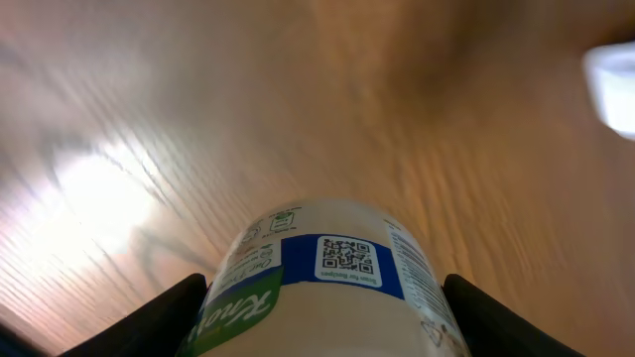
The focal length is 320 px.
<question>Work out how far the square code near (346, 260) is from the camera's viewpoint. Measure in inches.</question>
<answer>2.8in.</answer>
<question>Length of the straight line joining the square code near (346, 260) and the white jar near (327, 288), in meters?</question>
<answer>0.009m.</answer>
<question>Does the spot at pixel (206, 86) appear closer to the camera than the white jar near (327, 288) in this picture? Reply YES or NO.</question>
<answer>NO.</answer>
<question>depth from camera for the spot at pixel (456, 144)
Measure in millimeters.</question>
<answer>286mm.</answer>
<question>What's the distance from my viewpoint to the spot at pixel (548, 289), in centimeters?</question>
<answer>36.5cm.</answer>
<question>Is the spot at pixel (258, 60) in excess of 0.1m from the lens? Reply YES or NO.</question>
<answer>YES.</answer>
